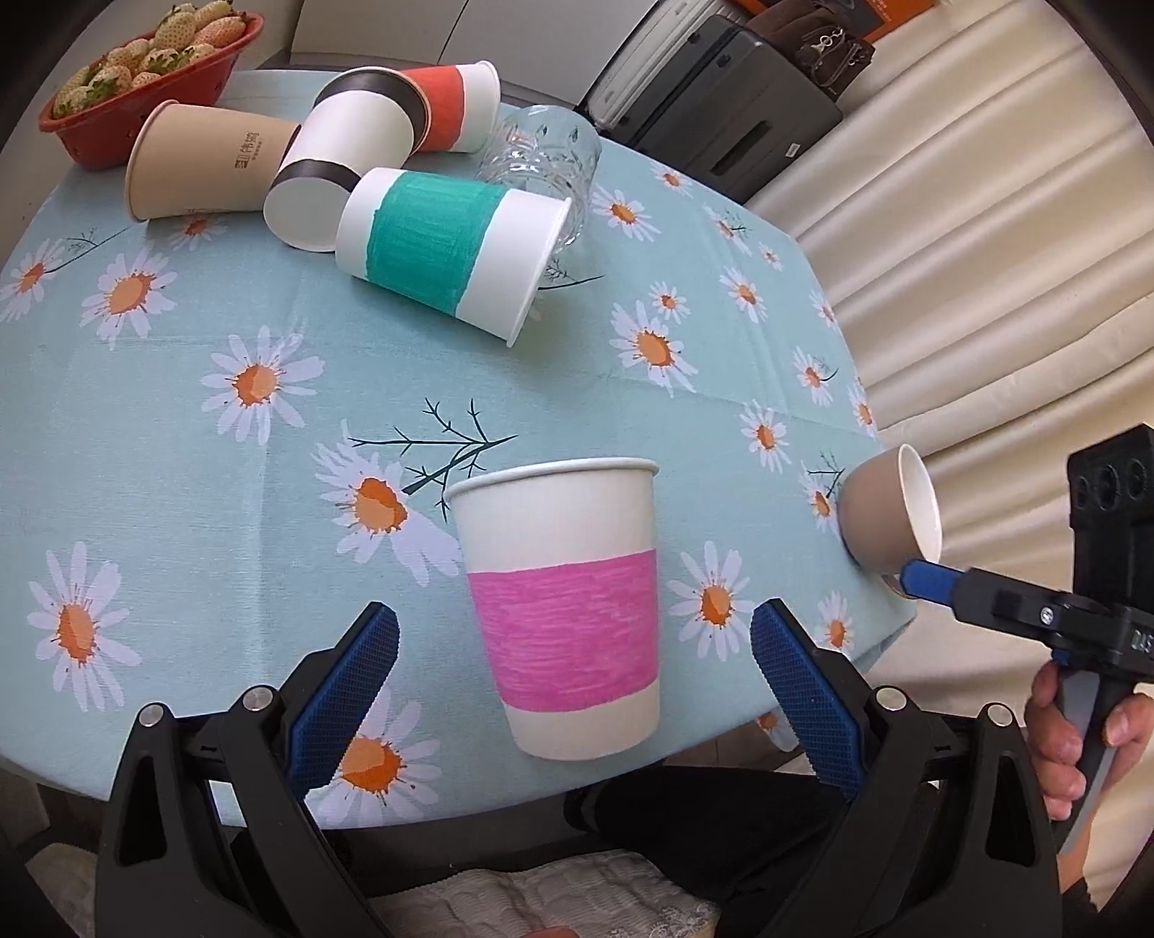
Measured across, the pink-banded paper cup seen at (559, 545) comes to 0.056 metres.
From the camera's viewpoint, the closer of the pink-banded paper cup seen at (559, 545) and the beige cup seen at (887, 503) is the pink-banded paper cup.
